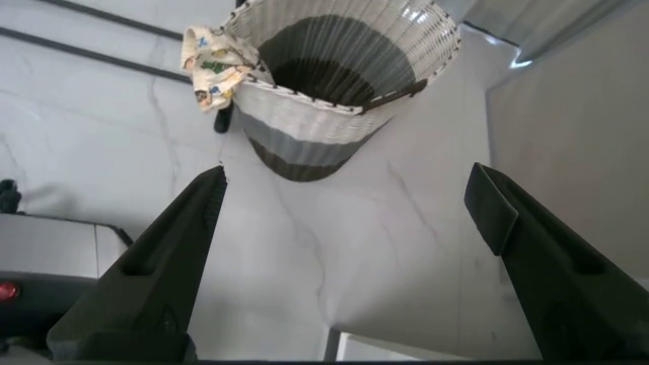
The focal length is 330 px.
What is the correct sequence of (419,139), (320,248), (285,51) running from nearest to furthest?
(285,51)
(320,248)
(419,139)

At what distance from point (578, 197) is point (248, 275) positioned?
93.8 cm

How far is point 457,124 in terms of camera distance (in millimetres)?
1241

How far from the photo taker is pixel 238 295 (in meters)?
0.830

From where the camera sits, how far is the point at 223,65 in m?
0.497

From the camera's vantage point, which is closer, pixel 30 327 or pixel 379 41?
pixel 30 327

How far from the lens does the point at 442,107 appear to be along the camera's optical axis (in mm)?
1240

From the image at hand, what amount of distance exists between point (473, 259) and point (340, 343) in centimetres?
55.1

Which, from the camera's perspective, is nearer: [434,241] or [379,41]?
[379,41]

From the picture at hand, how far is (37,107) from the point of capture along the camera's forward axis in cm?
82.5

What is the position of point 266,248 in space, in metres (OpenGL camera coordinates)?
(-0.152, -0.177, -0.885)

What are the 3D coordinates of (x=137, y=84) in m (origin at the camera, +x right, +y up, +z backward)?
(-0.524, 0.280, -0.921)

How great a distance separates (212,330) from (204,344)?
0.114 ft

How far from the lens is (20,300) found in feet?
1.672

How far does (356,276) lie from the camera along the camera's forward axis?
0.933 metres

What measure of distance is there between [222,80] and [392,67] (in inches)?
20.66

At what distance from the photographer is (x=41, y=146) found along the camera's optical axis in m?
0.801

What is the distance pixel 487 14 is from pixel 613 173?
83.6cm

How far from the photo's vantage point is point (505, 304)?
104.2 centimetres

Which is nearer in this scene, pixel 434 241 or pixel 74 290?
pixel 74 290

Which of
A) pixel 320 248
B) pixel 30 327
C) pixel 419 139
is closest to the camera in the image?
pixel 30 327

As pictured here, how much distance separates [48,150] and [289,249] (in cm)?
65.5

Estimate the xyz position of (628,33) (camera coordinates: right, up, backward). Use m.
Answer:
(0.859, 0.420, -0.910)
